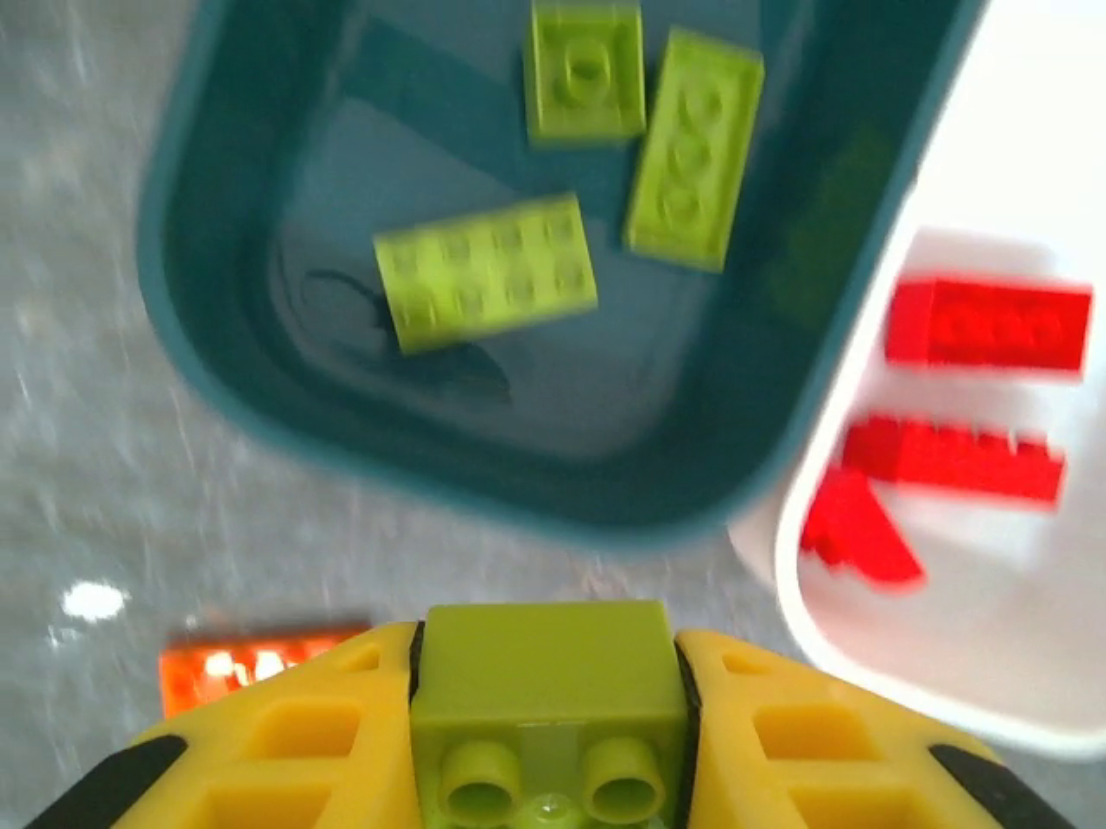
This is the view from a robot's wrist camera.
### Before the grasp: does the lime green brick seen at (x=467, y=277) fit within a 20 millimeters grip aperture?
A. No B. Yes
A. No

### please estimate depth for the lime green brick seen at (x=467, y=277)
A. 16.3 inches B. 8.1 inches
B. 8.1 inches

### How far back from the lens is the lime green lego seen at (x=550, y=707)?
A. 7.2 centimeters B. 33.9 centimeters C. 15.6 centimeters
A. 7.2 centimeters

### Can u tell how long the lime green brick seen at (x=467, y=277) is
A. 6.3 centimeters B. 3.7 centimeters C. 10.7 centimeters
A. 6.3 centimeters

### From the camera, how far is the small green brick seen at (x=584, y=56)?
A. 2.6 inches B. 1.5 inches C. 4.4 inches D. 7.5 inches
D. 7.5 inches

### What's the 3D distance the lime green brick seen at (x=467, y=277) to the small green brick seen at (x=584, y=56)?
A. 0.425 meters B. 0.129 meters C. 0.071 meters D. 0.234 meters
C. 0.071 meters

